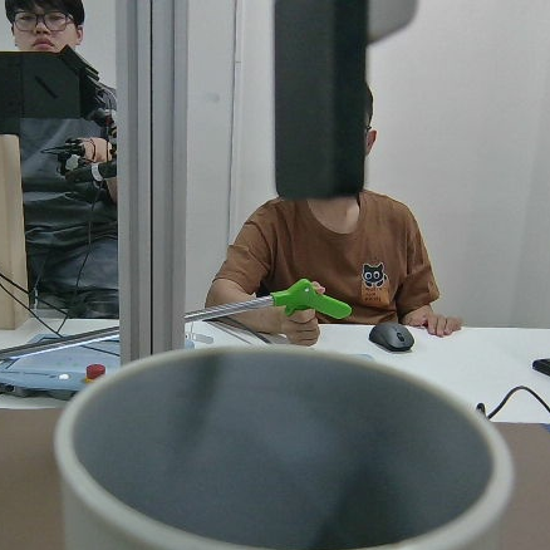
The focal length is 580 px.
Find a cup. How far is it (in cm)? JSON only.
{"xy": [283, 474], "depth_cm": 15.0}
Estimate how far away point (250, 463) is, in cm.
15.0
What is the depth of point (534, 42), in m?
2.29
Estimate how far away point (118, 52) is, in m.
0.50
